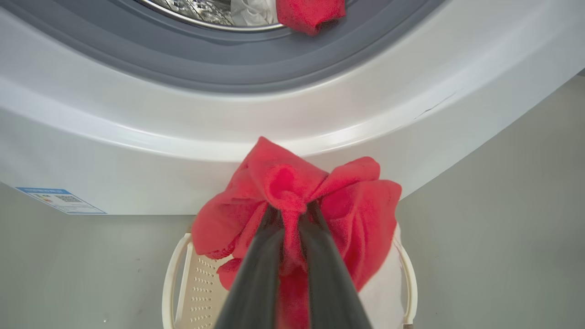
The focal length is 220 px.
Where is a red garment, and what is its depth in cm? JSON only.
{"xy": [301, 14], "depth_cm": 18.2}
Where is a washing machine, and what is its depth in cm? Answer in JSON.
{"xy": [147, 87], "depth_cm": 17.8}
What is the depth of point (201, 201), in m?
0.336
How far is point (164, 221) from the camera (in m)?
0.409
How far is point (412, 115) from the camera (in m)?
0.208
